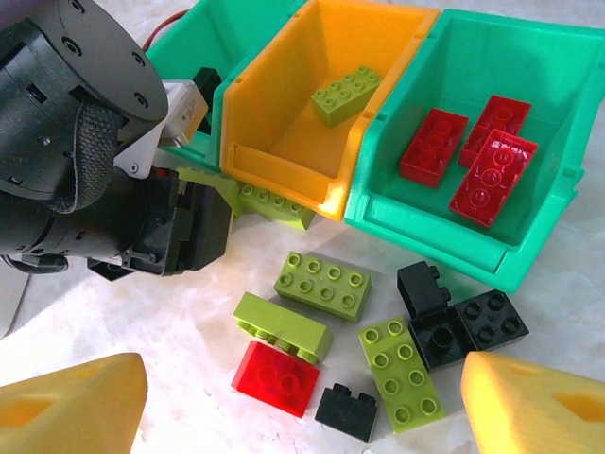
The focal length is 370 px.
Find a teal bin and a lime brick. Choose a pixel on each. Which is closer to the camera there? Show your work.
Teal bin: pixel (475, 56), depth ≈ 29.4 cm
Lime brick: pixel (326, 286), depth ≈ 26.3 cm
Comparison: 26.3 < 29.4
Answer: lime brick
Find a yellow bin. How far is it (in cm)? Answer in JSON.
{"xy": [278, 147], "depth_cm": 35.7}
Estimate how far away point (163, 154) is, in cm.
39.0
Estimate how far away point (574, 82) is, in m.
0.270
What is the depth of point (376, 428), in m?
0.230
